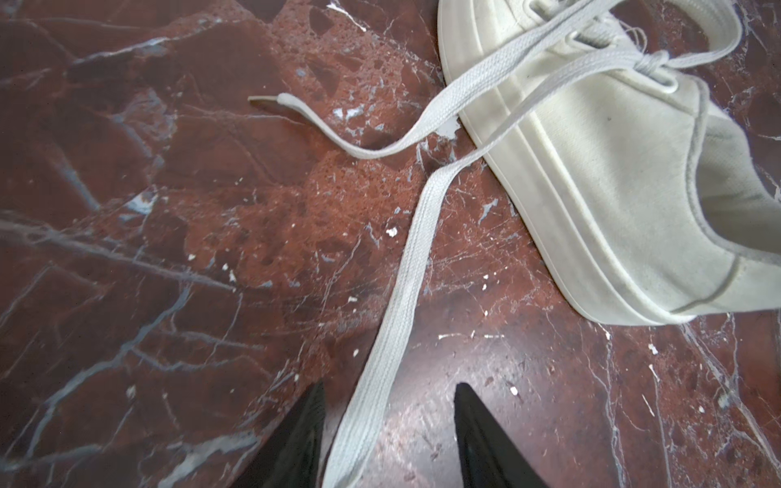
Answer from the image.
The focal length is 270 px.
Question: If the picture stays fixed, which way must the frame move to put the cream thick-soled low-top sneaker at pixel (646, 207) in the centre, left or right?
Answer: right

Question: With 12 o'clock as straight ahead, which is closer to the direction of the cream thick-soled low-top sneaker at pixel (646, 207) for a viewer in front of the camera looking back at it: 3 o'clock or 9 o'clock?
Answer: 9 o'clock

